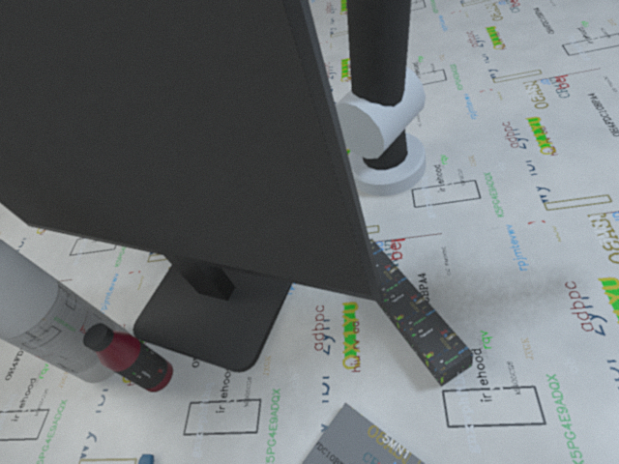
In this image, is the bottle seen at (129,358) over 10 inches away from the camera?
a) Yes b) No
a
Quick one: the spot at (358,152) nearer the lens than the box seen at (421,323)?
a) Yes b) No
b
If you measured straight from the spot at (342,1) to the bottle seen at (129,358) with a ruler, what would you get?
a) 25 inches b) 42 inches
b
